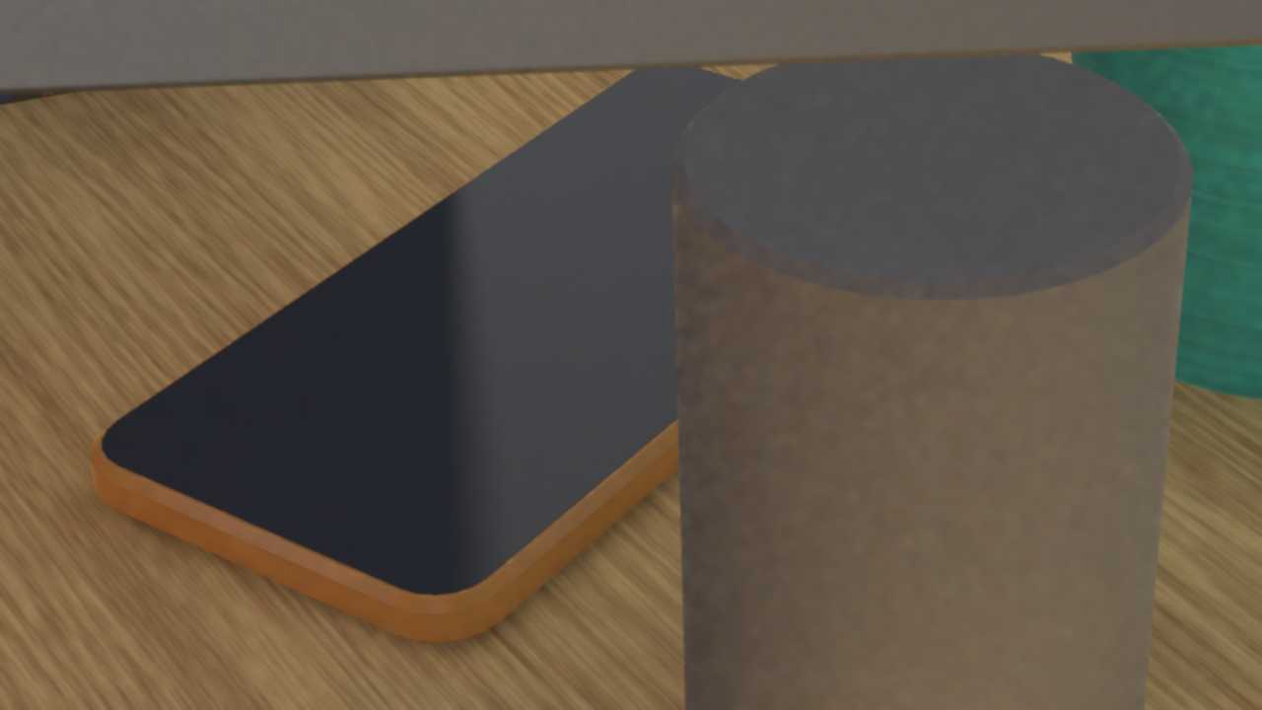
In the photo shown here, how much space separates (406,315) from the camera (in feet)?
1.445

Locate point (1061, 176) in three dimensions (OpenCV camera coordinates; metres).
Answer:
(0.048, -0.020, 0.313)

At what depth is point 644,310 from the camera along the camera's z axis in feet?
1.442

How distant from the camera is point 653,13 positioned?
0.667ft

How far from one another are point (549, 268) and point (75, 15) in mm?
251

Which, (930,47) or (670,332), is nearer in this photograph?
(930,47)

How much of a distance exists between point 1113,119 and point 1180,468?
0.338 feet

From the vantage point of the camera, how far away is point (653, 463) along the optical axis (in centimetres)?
40.8

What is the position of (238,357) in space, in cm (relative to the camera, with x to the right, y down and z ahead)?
(-6.1, 0.0, 43.2)

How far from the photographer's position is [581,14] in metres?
0.203

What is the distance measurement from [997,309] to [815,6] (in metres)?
0.098

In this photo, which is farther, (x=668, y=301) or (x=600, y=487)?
(x=668, y=301)

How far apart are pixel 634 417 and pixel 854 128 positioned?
0.330ft

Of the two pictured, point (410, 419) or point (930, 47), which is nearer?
point (930, 47)

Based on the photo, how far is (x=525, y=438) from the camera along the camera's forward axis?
411 millimetres

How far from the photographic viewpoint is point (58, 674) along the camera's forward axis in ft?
1.250

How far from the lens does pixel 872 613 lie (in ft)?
1.047

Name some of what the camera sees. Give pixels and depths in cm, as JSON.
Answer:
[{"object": "phone", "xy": [445, 388], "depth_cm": 42.3}]
